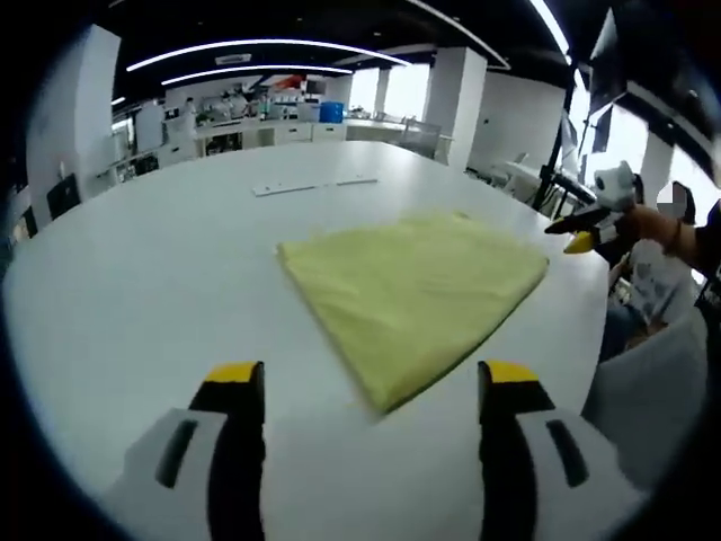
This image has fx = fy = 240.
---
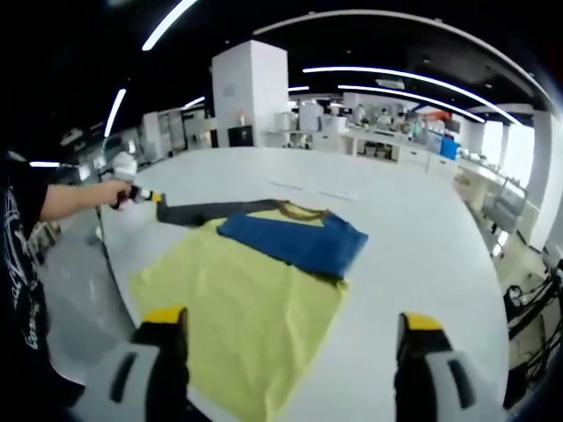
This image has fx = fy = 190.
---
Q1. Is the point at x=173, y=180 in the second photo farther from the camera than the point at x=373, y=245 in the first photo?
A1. Yes

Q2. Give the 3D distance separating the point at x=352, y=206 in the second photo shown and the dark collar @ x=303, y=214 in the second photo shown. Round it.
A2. 15 centimetres

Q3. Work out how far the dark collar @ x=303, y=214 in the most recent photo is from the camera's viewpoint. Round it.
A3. 45 centimetres

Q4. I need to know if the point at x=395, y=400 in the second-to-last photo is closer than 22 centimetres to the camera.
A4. Yes

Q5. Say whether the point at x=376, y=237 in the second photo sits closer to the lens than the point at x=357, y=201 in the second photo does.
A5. Yes

